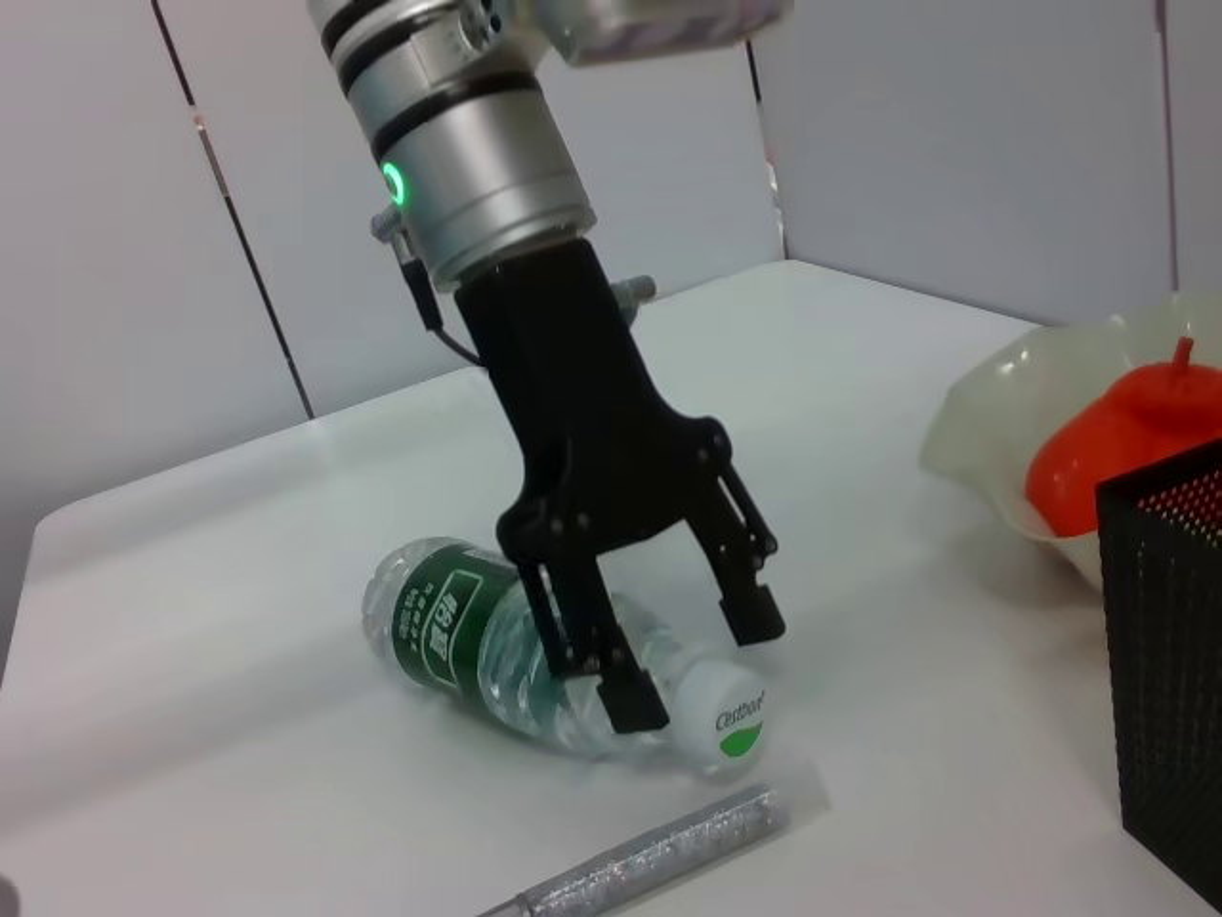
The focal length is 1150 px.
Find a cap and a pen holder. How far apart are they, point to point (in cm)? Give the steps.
Cap: pixel (718, 696), depth ≈ 36.1 cm
Pen holder: pixel (1159, 514), depth ≈ 26.7 cm
Offset across the image ≈ 11.1 cm
Depth offset = 36.1 - 26.7 = 9.4 cm
Distance = sqrt(offset across the image^2 + depth offset^2) = sqrt(11.1^2 + 9.4^2) = 14.5 cm
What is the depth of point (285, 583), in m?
0.605
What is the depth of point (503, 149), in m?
0.335
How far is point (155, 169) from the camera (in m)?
0.785
